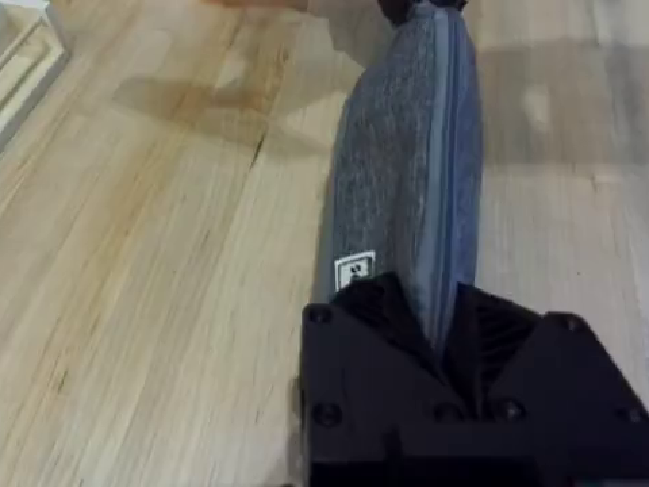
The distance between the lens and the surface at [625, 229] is 11.8 in.
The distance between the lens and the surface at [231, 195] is 11.8 in.
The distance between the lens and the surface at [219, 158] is 12.3 in.
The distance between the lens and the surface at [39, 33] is 13.3 in.
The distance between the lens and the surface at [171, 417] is 9.0 in.
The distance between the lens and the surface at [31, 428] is 8.7 in.
